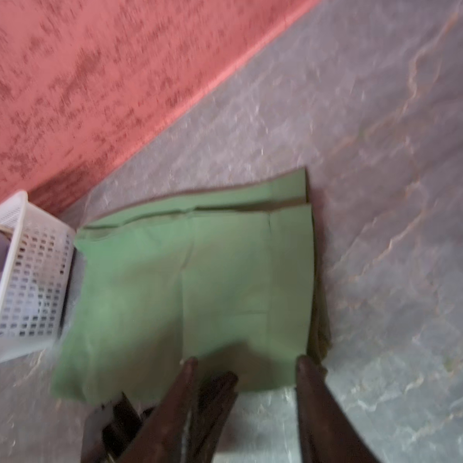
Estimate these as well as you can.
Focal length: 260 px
(1) By how much, and which way, is the dark green skirt seen at (198,288) off to the side of the gripper (centimetres)? A rough figure will do.
Solution: 5 left
(2) How far in front of the tool tip does the dark green skirt seen at (198,288) sit along the tool axis, ignoring sideways offset (centimetres)? A rough figure will do. Just the number.
Solution: 16
